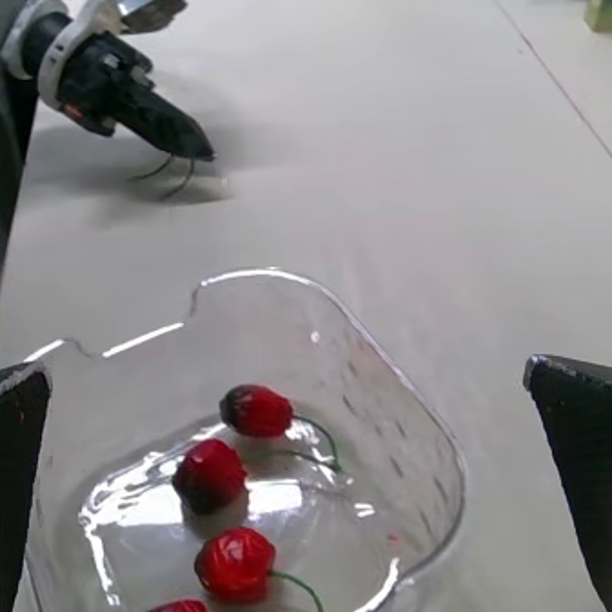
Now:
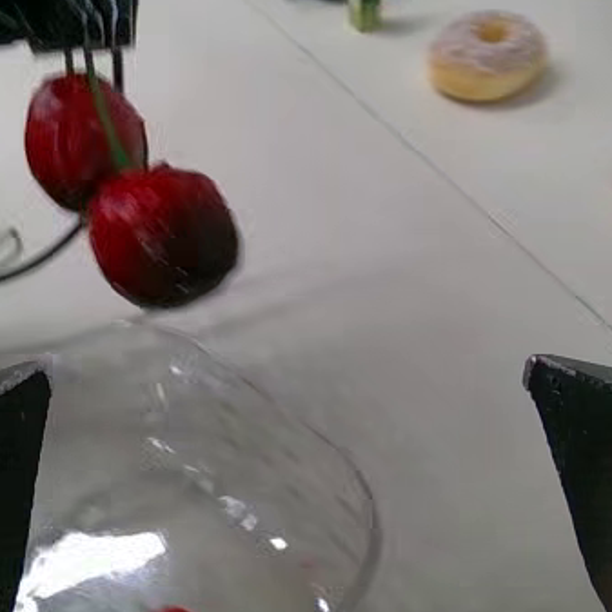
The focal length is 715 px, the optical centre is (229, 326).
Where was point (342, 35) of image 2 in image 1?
[573, 32]
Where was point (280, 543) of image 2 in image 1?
[369, 509]
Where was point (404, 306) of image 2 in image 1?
[559, 318]
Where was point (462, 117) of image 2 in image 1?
out of view
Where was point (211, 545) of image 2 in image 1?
[303, 491]
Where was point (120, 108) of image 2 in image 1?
moved
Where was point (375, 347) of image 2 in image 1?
[516, 351]
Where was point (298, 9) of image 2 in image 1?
out of view
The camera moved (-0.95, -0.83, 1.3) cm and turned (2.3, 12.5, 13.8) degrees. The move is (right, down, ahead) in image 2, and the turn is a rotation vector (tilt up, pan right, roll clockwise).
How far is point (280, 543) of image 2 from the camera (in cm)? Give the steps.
Same point in image 1: (369, 509)
Lens distortion: small
Without the rotation = (369, 509) rotated by (-2.3, -12.5, -13.8) degrees = (256, 515)
Parallax in y = 515 - 543 = -28 px
Pixels from centre = 515 - 326 = 189 px
Depth = (focal length * move down - pixels from centre * move ahead) / parallax = (715 * (-0.83) - 189 * 1.3) / (-28) = (-593.45 - 245.7) / (-28) = -839.15 / (-28) = 30.0 cm
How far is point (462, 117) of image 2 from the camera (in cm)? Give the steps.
Same point in image 1: out of view, so can't triangulate
Depth by eye ~ 48.4 cm
